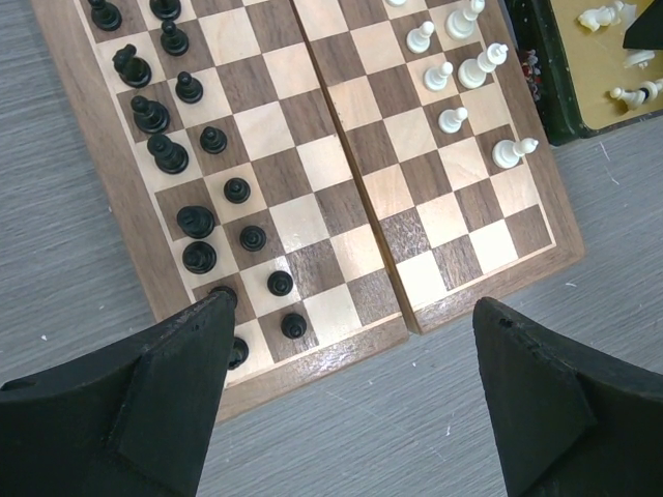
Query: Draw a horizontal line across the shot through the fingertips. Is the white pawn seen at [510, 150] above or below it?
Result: above
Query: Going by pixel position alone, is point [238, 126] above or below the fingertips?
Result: above
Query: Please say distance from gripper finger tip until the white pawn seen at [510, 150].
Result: about 207 mm
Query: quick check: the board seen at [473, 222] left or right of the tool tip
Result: right
